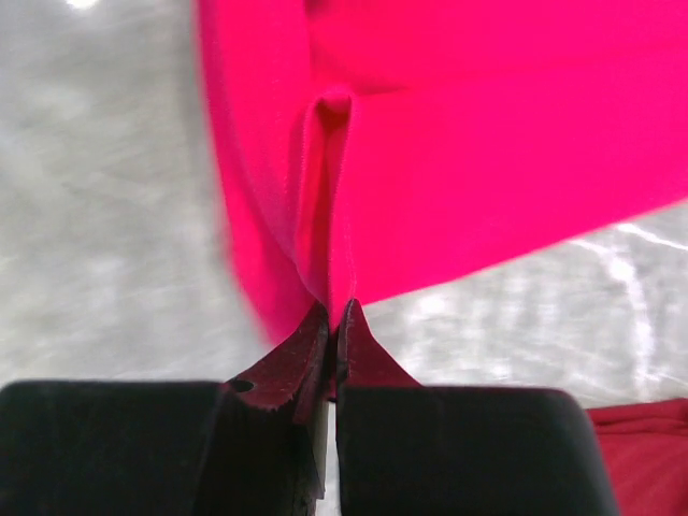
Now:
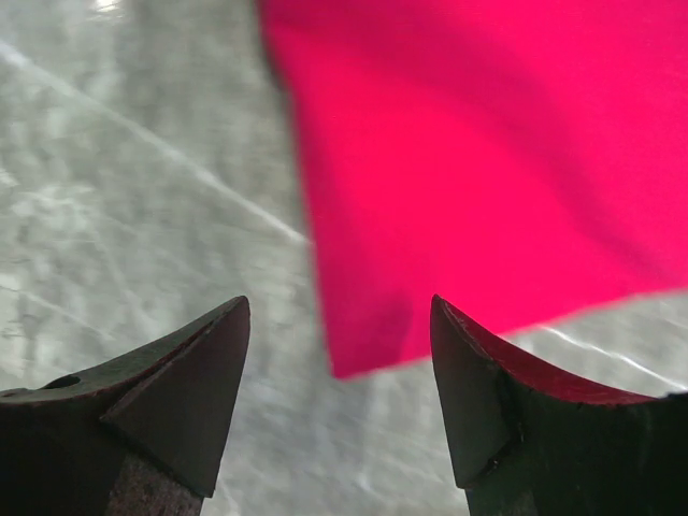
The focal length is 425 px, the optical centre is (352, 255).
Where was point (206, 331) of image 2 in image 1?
on the gripper
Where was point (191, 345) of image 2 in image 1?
on the gripper
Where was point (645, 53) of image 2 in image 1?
out of view
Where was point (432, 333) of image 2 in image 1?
on the gripper
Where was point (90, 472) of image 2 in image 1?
on the gripper
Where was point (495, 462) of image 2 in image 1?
on the gripper
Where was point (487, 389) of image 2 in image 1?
on the gripper
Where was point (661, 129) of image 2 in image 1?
out of view
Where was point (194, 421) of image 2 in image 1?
on the gripper
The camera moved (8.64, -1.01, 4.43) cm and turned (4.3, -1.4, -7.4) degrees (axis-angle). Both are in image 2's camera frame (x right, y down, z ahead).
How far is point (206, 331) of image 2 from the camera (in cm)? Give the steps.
Same point in image 1: it moves with the camera, so can't triangulate
Depth ≈ 10.9 cm
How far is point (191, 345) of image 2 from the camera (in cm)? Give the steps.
Same point in image 1: it moves with the camera, so can't triangulate
Depth ≈ 9.9 cm
